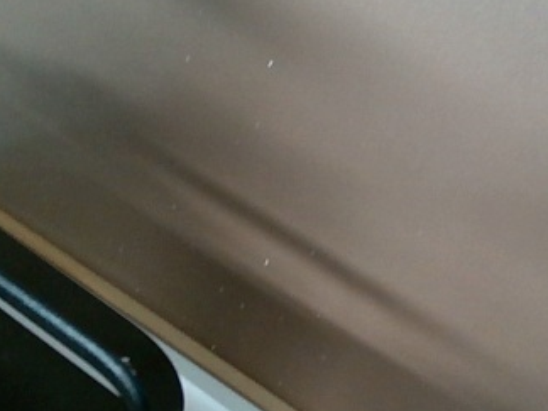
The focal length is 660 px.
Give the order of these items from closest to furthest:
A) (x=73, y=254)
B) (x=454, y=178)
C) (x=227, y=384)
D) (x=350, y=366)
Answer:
(x=454, y=178) < (x=350, y=366) < (x=227, y=384) < (x=73, y=254)

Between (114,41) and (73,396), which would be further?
(114,41)

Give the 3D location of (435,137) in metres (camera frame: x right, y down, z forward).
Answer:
(0.065, -0.027, 0.258)

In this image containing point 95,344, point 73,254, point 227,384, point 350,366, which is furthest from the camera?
point 73,254

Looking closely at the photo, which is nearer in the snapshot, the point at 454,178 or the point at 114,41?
the point at 454,178

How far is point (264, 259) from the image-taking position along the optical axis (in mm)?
308

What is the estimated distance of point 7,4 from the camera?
0.34 meters

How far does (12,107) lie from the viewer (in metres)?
0.36

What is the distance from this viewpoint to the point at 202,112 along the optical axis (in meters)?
0.31

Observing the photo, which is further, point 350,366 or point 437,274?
point 350,366

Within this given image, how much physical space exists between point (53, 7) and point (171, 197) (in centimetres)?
10.7

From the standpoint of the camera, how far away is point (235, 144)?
0.30m

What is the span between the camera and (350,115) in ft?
0.90

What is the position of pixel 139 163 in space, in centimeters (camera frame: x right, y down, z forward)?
(-6.4, -2.0, 32.9)

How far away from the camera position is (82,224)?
35.5cm

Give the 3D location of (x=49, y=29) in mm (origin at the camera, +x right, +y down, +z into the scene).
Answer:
(-108, -85, 335)

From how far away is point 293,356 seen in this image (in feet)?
1.03

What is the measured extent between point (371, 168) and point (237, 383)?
129 mm

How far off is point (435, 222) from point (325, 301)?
0.07 m

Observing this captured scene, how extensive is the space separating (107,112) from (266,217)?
0.10 meters

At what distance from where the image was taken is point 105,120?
0.33 metres

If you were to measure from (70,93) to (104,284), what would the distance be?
9.9cm

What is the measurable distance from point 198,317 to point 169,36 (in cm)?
13.6
